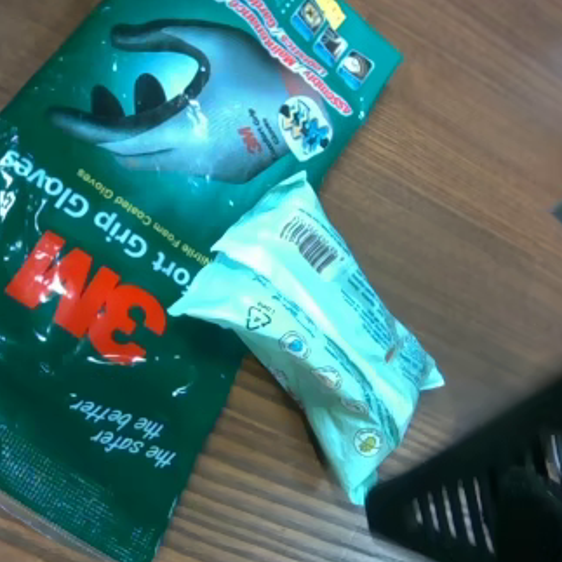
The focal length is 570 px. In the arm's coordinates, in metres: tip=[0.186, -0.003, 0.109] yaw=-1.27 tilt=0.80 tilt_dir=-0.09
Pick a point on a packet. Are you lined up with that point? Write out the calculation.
Packet: pixel (281, 291)
Where the gripper would land if it went straight down: (74, 477)
Offset right in the picture: about 0.066 m
Offset up in the picture: about 0.068 m
Picture right, in the arm's axes = (cos(yaw), sin(yaw)) = (cos(-1.27), sin(-1.27)) = (0.296, -0.955)
Picture up, in the arm's axes = (-sin(yaw), cos(yaw)) = (0.955, 0.296)
Move = offset right * picture right + offset up * picture up = 0.066 * (0.296, -0.955) + 0.068 * (0.955, 0.296) = (0.084, -0.043) m
New position = tip + move = (0.186, -0.003) + (0.084, -0.043) = (0.270, -0.046) m
Distance to move = sqrt(0.084^2 + (-0.043)^2) = 0.094 m
Lined up (within 0.02 m)? 0.094 >= 0.02, so no
